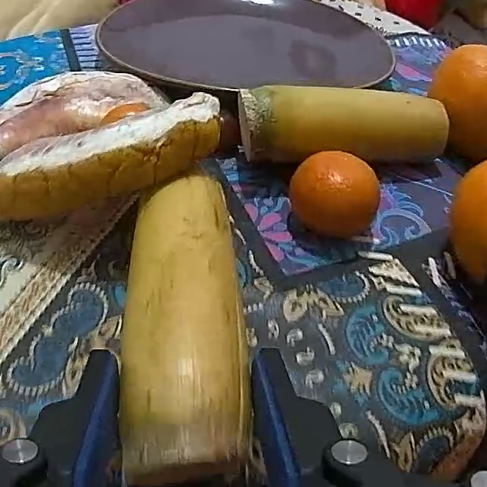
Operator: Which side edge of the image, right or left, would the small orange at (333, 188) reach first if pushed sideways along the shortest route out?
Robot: right
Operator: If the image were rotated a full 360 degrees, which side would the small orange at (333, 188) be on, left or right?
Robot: right
